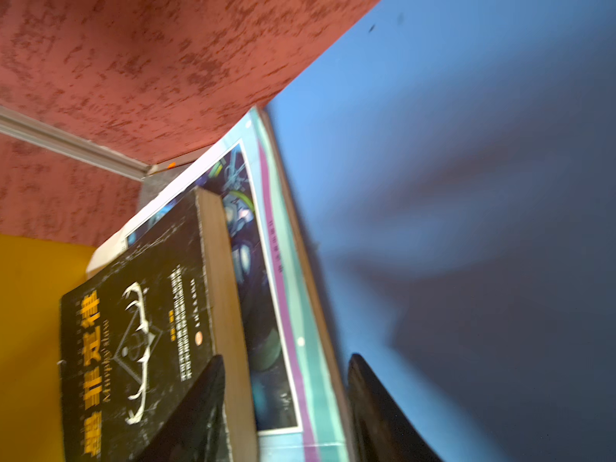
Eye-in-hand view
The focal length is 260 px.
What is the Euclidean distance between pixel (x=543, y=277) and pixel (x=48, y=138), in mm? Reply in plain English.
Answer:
The estimated distance from pixel (x=48, y=138) to pixel (x=543, y=277) is 744 mm.
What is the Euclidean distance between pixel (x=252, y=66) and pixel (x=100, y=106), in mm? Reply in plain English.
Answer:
The estimated distance from pixel (x=100, y=106) to pixel (x=252, y=66) is 292 mm.
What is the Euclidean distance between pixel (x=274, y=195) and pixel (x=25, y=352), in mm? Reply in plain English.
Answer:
The estimated distance from pixel (x=25, y=352) to pixel (x=274, y=195) is 262 mm.
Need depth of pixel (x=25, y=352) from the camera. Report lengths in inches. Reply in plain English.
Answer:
In camera coordinates, pixel (x=25, y=352) has a depth of 8 in.
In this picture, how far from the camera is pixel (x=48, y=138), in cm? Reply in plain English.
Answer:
Pixel (x=48, y=138) lies at roughly 48 cm from the camera.
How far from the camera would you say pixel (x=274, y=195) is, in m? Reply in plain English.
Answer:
From the viewpoint of this photo, pixel (x=274, y=195) is 0.15 m away.
